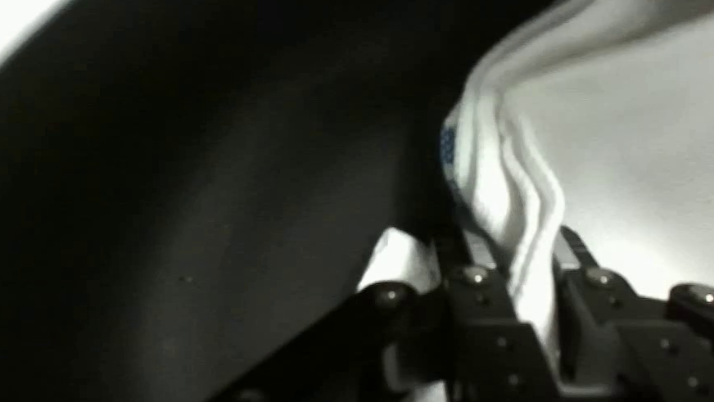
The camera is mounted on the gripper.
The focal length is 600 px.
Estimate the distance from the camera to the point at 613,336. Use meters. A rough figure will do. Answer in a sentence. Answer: That's 0.10 metres.
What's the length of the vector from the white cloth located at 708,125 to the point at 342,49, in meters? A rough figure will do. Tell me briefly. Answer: About 0.11 metres.
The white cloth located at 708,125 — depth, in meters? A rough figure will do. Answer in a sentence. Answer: Its depth is about 0.17 metres.
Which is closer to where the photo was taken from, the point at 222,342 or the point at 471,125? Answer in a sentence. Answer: The point at 471,125 is nearer the lens.
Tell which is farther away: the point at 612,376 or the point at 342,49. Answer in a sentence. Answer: The point at 342,49 is the more distant one.
